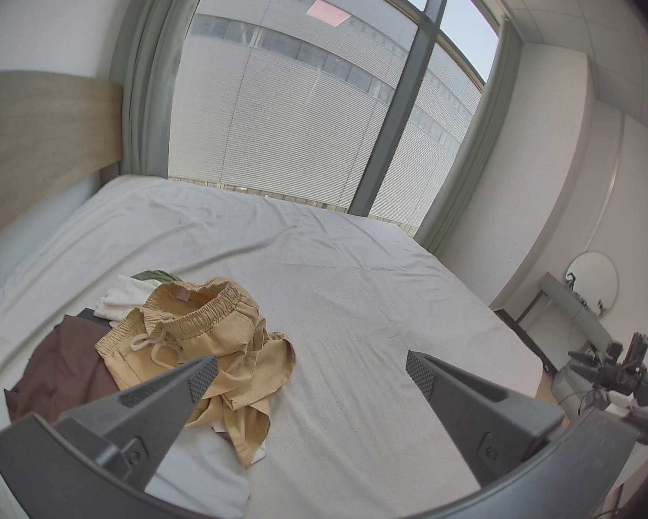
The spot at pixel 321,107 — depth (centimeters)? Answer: Looks like 110.0 cm.
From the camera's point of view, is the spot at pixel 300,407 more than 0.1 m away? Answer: yes
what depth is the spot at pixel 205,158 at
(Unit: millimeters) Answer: I'd estimate 998 mm.
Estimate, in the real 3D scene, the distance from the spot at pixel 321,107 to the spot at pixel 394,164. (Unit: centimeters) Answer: Around 67.5 cm, point to point.
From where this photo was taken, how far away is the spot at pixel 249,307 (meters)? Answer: The camera is 0.274 m from the spot at pixel 249,307.
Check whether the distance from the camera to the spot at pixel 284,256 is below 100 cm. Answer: yes
